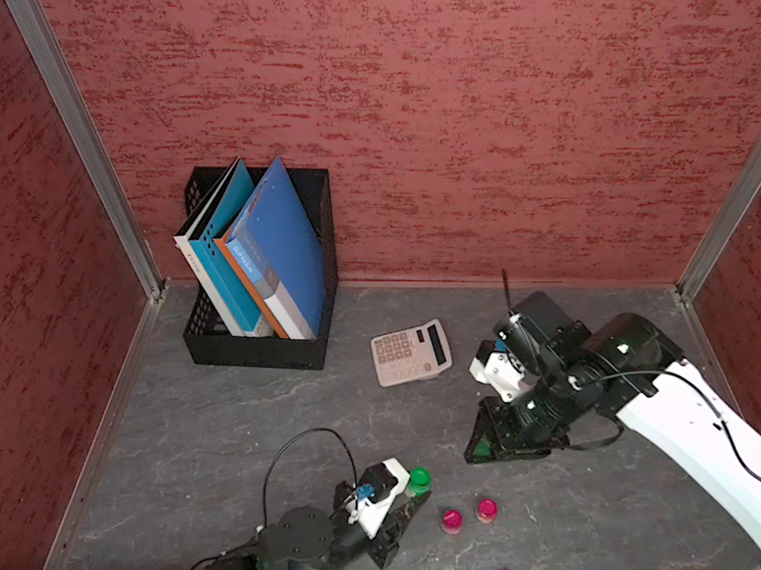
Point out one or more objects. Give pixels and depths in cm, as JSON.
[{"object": "blue book", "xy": [278, 245], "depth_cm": 106.3}, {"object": "teal book", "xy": [236, 188], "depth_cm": 96.3}, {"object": "orange spine book", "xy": [223, 243], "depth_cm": 87.9}, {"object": "pink calculator", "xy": [410, 354], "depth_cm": 109.1}, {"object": "black mesh file holder", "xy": [208, 331], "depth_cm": 113.7}, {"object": "pink paint jar", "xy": [452, 521], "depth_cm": 88.0}]
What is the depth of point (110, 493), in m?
0.936
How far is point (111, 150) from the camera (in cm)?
101.5
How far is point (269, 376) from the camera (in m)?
1.077
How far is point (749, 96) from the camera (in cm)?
93.9
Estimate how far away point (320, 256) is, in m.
1.067
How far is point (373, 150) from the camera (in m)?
1.012
